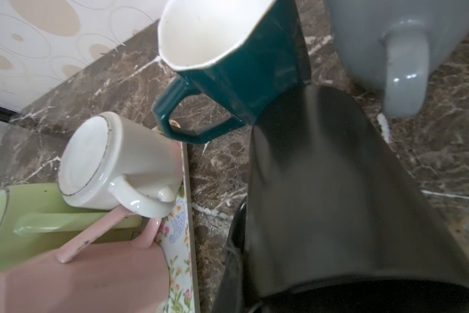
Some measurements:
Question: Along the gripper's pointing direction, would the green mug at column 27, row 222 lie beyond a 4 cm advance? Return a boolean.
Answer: true

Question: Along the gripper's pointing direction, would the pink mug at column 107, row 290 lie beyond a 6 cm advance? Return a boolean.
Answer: false

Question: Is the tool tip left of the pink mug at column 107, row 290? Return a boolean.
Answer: false

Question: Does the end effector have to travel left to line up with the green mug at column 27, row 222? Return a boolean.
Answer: true

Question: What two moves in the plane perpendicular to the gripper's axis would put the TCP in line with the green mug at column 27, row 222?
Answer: 18.4 cm left, 4.3 cm down

